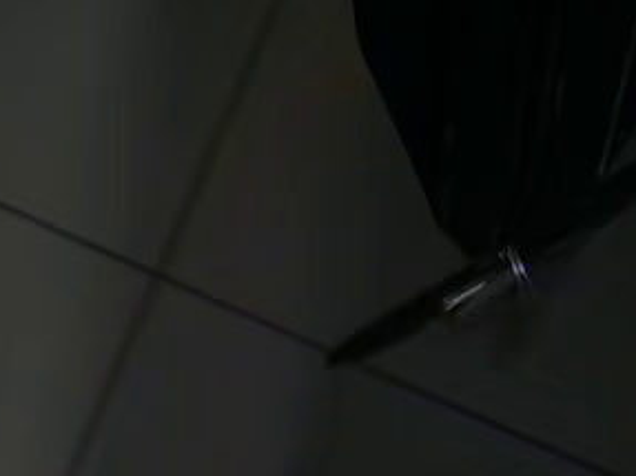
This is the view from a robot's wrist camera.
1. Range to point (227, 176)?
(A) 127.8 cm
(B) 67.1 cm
(B)
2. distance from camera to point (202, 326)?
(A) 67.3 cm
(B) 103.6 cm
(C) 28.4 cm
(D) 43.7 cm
(A)
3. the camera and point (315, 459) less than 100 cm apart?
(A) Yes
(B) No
(A)
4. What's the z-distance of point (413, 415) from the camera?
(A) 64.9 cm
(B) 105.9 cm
(A)
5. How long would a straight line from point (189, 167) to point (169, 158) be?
1.6 cm.
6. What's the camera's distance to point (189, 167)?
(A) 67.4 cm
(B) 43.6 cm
(A)
